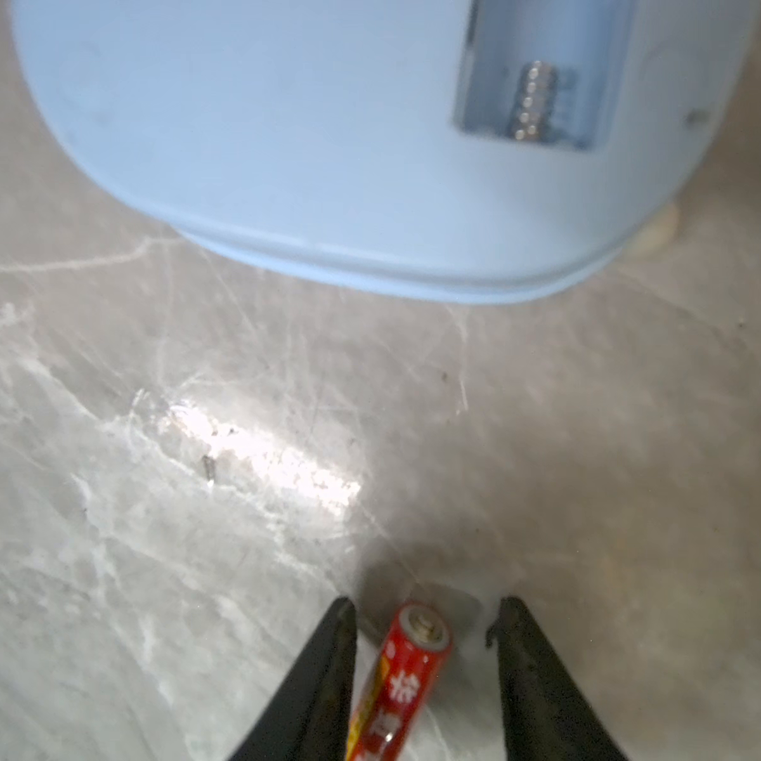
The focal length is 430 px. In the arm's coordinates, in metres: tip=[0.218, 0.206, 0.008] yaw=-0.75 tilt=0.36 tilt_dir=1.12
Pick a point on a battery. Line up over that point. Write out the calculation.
Battery: pixel (409, 673)
Going straight down, the gripper lands at: (424, 623)
Gap right in the image ≈ -0.002 m
Gap up in the image ≈ -0.008 m
Image right, in the arm's axes = (cos(yaw), sin(yaw)) = (cos(-0.75), sin(-0.75)) = (0.732, -0.682)
Image up, in the arm's axes = (-sin(yaw), cos(yaw)) = (0.682, 0.732)
Move = gap right × image right + gap up × image up = -0.002 × (0.732, -0.682) + (-0.008) × (0.682, 0.732) = (-0.007, -0.004) m
Goal = tip + move = (0.218, 0.206) + (-0.007, -0.004) = (0.211, 0.202) m
Length of the move = √((-0.007)² + (-0.004)²) = 0.008 m
Already lined up (within 0.02 m)? 0.008 < 0.02, so yes
